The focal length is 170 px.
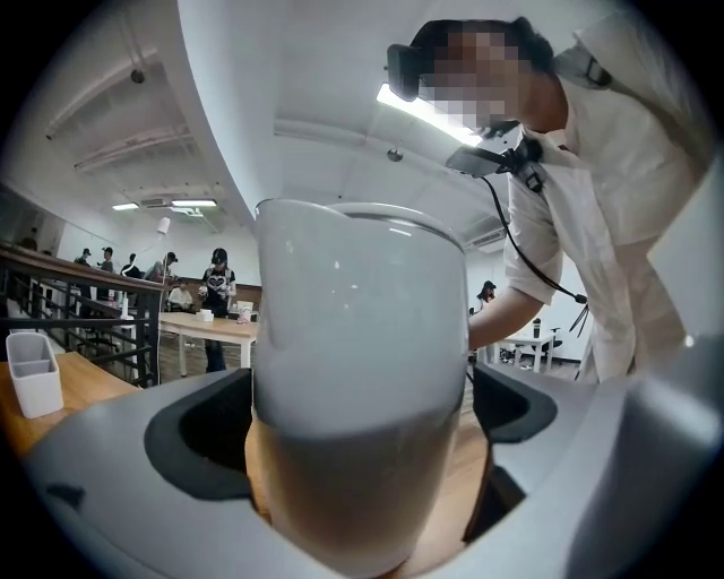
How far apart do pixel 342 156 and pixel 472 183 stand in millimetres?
2467

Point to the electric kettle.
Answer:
(360, 340)

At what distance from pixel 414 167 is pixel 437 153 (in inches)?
18.35

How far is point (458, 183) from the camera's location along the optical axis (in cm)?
275.1

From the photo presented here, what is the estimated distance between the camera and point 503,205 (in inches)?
118.39

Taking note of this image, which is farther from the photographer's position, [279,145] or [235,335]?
[279,145]

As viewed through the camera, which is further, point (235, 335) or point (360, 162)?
point (360, 162)

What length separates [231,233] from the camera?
12.603 feet

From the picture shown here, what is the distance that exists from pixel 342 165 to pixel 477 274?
15.870 ft

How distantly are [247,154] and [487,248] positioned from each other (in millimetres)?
5671

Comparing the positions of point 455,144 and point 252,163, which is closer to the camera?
point 252,163

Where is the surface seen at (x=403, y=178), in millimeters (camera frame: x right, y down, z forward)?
(745, -2097, 2874)

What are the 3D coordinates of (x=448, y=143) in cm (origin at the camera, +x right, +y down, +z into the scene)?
(131.9, -227.3, 202.3)

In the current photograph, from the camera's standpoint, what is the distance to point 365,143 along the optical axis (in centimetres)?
214.2

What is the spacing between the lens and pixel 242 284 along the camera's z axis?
3.964m

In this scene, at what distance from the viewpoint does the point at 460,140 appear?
4.580 ft

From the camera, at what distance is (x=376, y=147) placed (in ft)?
7.233

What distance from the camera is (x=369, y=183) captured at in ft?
10.170
